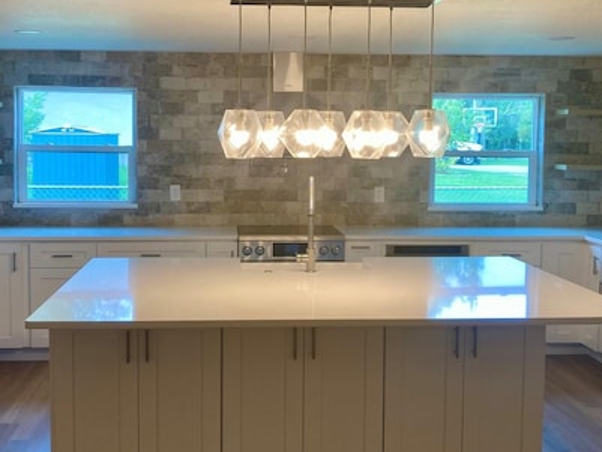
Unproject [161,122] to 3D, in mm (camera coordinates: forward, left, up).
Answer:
(5486, 1061, 788)

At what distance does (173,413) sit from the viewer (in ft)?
9.68

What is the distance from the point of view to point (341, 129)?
3.15m

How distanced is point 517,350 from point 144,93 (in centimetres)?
350

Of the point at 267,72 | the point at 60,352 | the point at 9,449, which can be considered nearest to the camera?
the point at 60,352

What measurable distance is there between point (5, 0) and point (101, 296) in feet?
5.01

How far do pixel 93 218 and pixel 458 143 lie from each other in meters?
2.90

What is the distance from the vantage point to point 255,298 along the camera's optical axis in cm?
298

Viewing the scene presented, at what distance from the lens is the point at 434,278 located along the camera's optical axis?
11.5 ft

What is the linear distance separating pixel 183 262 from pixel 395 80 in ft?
8.40

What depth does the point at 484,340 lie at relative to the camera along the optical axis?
305 cm

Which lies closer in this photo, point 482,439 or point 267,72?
point 482,439

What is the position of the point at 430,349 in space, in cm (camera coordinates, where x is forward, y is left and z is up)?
(304, -54, -51)

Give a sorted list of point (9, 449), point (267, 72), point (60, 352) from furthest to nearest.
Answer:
point (267, 72)
point (9, 449)
point (60, 352)

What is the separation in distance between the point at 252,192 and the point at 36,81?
181 cm

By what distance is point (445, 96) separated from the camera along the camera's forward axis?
566 centimetres

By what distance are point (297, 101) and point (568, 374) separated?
8.92ft

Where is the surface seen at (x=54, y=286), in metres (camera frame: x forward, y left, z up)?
(4.97, 1.69, -0.41)

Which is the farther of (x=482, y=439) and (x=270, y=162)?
(x=270, y=162)

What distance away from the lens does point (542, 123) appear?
18.7ft

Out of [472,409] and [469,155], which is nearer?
[472,409]

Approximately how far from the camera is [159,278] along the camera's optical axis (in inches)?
134

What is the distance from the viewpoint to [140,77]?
5429 millimetres
